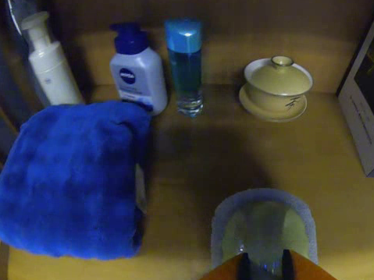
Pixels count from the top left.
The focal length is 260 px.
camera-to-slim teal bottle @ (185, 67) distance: 26.5 cm.
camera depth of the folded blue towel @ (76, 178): 21.1 cm.
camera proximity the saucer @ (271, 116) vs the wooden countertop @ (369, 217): The wooden countertop.
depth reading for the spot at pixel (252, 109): 30.8 cm.
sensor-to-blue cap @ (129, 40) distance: 24.5 cm.
